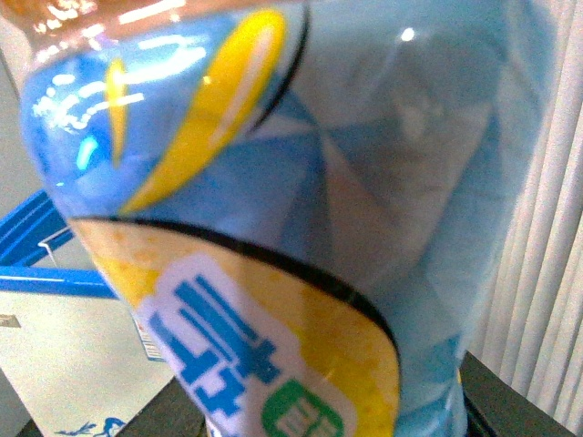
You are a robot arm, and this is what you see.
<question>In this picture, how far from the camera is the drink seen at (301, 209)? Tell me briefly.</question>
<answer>5.7 cm from the camera.</answer>
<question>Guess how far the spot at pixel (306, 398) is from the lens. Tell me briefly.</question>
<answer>About 6.5 cm.</answer>
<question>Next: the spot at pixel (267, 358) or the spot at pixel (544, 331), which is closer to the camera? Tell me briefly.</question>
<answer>The closer one is the spot at pixel (267, 358).</answer>
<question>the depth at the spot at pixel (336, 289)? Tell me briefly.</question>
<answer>About 6.1 cm.</answer>
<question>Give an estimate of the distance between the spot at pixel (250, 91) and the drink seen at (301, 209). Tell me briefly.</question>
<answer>That's roughly 1.9 cm.</answer>
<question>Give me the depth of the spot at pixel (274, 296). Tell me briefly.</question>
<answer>It's about 6.0 cm away.</answer>
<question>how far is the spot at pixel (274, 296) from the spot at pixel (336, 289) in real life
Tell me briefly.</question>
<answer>It's about 1.1 cm.</answer>
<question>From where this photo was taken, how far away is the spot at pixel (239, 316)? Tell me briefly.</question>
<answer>It's 6.1 cm away.</answer>
